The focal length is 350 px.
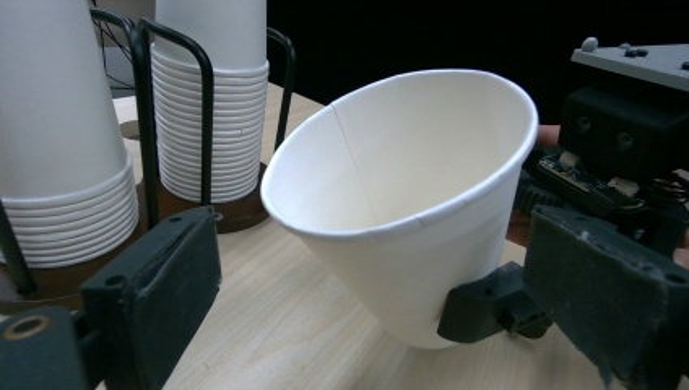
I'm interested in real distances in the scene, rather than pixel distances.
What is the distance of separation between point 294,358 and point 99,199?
13.3 cm

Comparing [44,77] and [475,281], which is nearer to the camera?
[475,281]

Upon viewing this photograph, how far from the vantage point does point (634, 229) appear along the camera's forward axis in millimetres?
146

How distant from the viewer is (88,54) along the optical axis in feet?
0.527

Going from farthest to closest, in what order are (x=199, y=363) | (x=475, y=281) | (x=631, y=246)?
1. (x=199, y=363)
2. (x=475, y=281)
3. (x=631, y=246)

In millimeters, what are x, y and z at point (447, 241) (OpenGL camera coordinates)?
(26, -12, -88)

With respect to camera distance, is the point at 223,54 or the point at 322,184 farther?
the point at 223,54

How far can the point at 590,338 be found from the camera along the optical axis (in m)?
0.068

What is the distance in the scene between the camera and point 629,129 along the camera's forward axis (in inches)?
5.51

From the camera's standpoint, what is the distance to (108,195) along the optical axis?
187 mm

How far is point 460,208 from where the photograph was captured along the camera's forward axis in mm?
81

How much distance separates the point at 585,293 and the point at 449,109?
2.94 inches

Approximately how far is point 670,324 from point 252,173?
0.252 meters

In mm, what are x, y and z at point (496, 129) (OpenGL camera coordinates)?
(49, 21, -112)

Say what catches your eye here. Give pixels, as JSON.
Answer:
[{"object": "cup", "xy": [407, 212]}]

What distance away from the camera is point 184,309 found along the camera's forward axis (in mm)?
72

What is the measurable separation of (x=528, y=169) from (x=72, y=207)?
9.09 inches

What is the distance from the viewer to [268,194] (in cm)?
10.5
